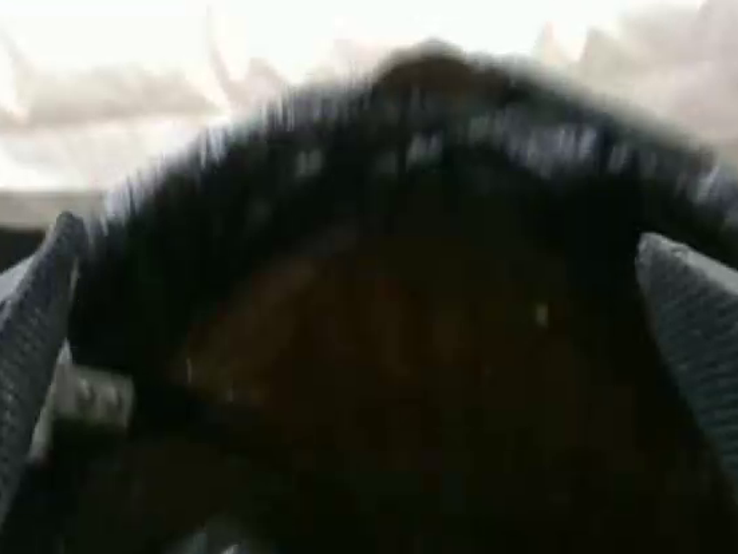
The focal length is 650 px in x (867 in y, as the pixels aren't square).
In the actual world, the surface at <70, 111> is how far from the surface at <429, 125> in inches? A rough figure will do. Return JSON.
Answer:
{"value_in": 14}
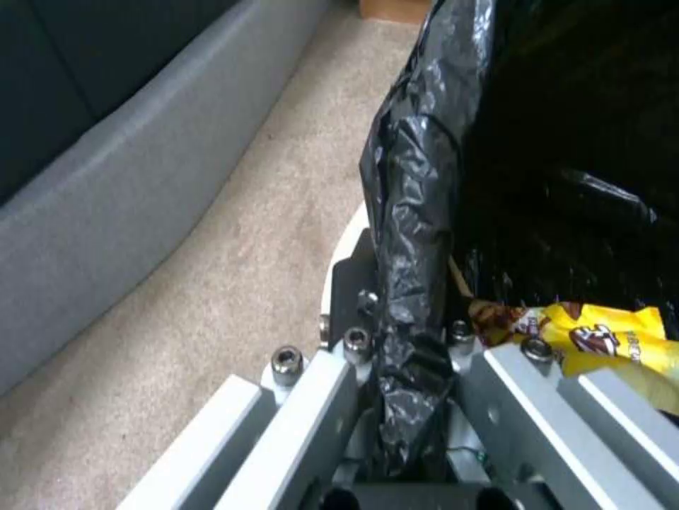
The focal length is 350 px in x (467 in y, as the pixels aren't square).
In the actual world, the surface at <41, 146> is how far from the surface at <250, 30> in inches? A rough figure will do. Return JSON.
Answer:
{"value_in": 14}
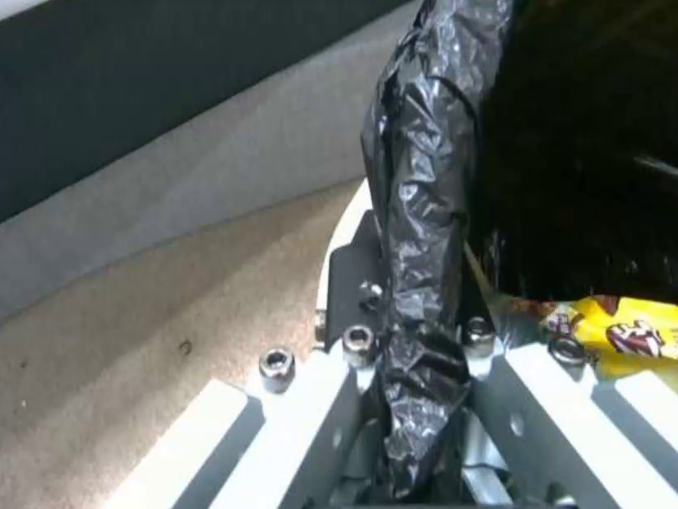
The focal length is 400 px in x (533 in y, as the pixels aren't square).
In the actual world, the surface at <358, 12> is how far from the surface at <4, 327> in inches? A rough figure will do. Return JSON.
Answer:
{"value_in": 21}
